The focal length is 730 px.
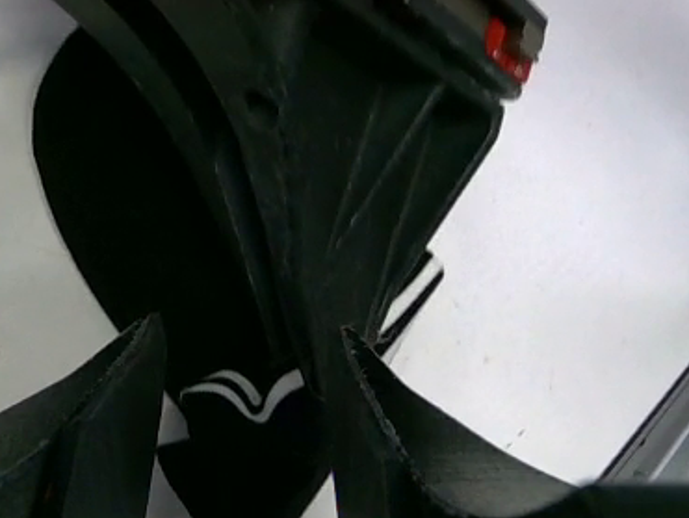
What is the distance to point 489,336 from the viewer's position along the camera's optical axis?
0.258m

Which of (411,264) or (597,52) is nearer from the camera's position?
(411,264)

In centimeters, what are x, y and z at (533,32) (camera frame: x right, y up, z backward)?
(4.1, 5.0, -16.3)

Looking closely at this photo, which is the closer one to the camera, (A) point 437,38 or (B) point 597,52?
(A) point 437,38

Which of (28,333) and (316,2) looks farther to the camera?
(28,333)

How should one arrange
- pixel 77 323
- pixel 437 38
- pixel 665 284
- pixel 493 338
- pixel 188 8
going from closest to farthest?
pixel 188 8
pixel 437 38
pixel 77 323
pixel 493 338
pixel 665 284

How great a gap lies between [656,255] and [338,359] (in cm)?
25.6

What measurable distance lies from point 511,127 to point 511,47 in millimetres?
142

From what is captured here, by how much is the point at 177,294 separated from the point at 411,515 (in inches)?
5.20

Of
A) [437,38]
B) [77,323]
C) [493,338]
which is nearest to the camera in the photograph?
[437,38]

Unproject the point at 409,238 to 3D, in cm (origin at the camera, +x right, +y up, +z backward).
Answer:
(1.5, 0.5, -17.7)

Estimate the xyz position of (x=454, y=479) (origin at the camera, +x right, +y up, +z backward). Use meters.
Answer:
(0.011, -0.022, -0.074)

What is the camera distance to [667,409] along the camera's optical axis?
31.2cm

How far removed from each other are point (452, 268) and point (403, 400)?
157 millimetres

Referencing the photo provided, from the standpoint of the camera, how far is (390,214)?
0.172 metres

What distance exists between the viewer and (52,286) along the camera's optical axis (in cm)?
17.1

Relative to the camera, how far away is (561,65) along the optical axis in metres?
0.334

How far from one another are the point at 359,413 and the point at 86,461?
36 millimetres

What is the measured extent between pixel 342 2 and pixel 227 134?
38mm

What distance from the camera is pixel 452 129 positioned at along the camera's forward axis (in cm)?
17.3

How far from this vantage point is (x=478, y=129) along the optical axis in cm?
17.3

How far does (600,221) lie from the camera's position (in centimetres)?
31.9

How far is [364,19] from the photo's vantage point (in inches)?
5.32
